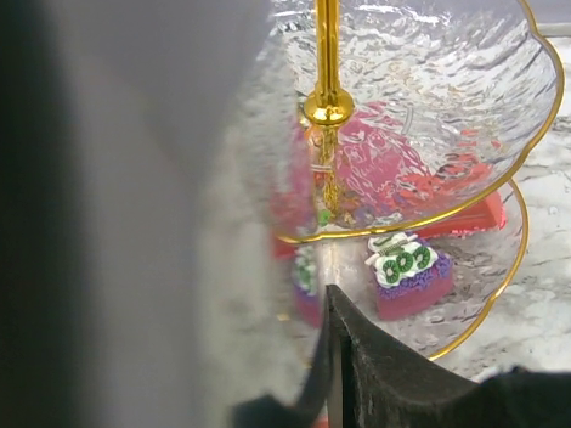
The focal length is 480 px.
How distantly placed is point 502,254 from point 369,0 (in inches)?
7.23

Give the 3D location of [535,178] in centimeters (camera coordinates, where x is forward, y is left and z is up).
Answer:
(34.3, -17.9, 2.5)

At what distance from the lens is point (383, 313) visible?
0.931ft

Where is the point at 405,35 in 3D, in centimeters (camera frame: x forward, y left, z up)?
(22.8, -5.6, 8.4)

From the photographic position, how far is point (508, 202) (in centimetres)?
33.5

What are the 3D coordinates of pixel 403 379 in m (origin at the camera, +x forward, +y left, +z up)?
(0.075, -0.019, -0.026)

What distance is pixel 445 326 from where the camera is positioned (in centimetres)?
29.1

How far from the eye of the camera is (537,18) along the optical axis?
43.4cm

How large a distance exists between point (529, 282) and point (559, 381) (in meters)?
0.302

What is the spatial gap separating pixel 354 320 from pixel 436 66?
6.20 inches

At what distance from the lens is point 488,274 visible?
307mm

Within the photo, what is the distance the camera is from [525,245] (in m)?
0.315

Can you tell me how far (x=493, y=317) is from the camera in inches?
11.45

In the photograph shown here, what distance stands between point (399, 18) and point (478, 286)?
0.172 meters

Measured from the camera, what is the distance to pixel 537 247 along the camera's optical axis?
1.027ft

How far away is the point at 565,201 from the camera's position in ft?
1.082
